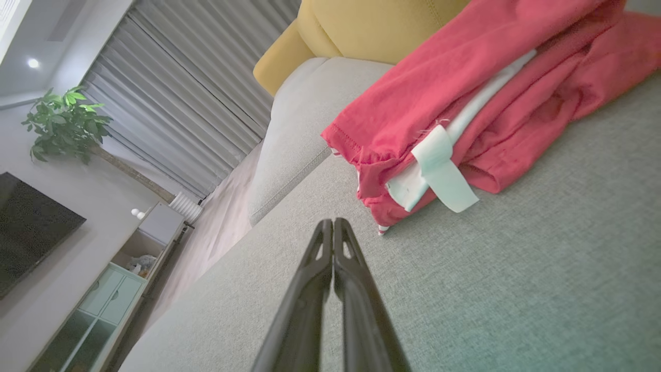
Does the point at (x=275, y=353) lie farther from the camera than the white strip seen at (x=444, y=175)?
no
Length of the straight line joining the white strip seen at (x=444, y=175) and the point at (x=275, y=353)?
~152 millimeters
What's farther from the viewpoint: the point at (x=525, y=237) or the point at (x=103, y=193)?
the point at (x=103, y=193)
